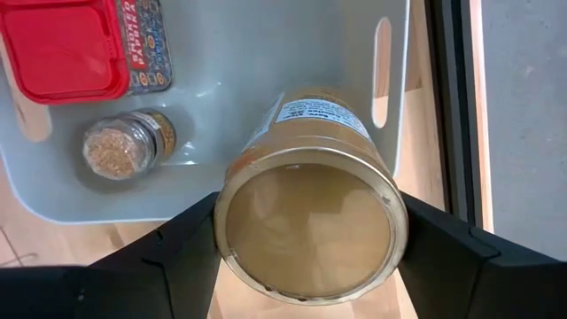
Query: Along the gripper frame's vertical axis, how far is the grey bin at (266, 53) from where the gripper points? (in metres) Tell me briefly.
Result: Shift 0.053 metres up.
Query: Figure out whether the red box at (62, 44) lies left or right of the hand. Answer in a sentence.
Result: Measured against the claw, the red box at (62, 44) lies left.
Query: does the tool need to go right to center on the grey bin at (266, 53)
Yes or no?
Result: No
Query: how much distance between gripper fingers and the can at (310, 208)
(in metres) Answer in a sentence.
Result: From the fingertips, the distance to the can at (310, 208) comes to 0.026 metres.
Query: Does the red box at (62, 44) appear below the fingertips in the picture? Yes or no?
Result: No.
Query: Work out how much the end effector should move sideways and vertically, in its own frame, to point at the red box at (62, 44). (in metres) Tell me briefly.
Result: Move 0.105 metres left and 0.058 metres up.
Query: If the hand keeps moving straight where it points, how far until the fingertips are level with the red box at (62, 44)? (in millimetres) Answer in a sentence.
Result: The red box at (62, 44) lies ahead of the gripper tips, along the gripper axis, by 36 millimetres.
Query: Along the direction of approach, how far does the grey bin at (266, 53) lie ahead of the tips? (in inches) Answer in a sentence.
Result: The forward offset of the grey bin at (266, 53) from the gripper's fingertips along the tool axis is 5.0 inches.
